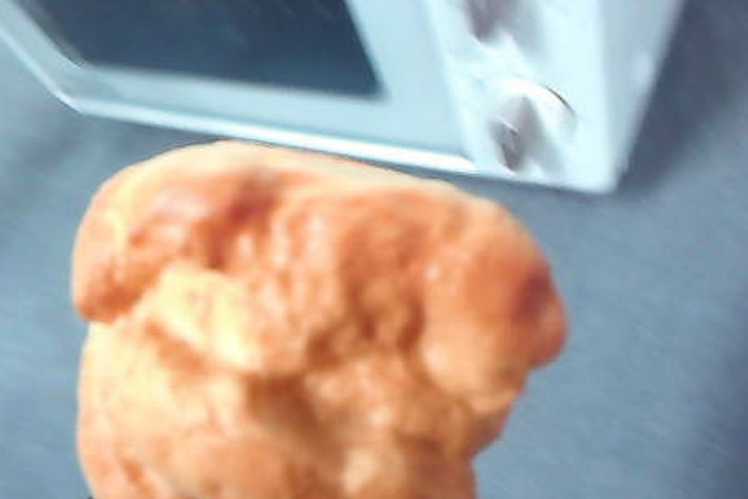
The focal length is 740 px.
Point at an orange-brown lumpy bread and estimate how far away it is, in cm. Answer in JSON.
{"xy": [306, 367], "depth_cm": 7.2}
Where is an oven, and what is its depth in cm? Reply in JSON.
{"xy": [388, 17], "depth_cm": 29.7}
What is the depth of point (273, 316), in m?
0.07
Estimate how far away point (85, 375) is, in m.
0.08
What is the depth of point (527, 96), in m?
0.29
